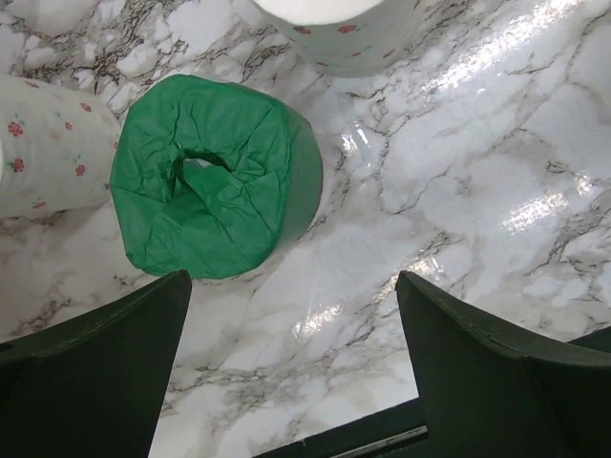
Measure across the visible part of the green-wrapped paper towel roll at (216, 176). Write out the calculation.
Real size ≈ 10.4 cm
Endpoints: (209, 278), (223, 83)
Apparent size = sqrt((223 - 209)^2 + (278 - 83)^2) = 196 px
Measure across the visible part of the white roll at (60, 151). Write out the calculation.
Real size ≈ 9.4 cm
Endpoints: (60, 88), (60, 209)
Apparent size = 209 - 88 = 121 px
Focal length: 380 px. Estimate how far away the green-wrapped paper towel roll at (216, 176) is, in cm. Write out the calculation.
Distance = focal length * real size / apparent size = 380 * 10.4 / 196 = 20.2 cm
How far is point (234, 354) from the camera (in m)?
0.348
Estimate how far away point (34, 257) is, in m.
0.380
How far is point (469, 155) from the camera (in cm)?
27.2
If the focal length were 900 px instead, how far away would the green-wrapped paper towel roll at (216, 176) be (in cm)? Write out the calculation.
Distance = focal length * real size / apparent size = 900 * 10.4 / 196 = 47.8 cm
